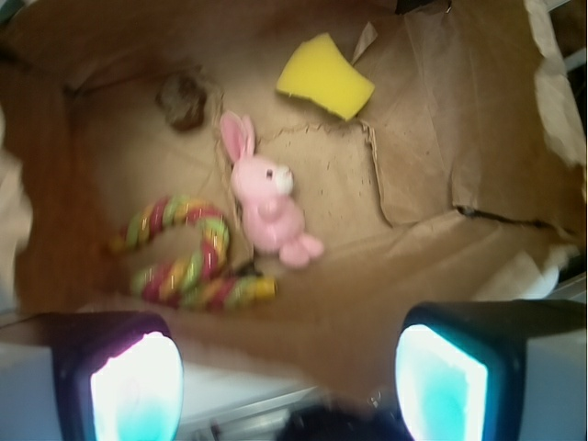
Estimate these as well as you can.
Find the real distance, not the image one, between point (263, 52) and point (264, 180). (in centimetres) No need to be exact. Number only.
10
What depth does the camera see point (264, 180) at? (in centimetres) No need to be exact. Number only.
18
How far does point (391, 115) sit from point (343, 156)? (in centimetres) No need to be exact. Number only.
5
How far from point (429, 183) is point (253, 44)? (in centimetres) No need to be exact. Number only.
16
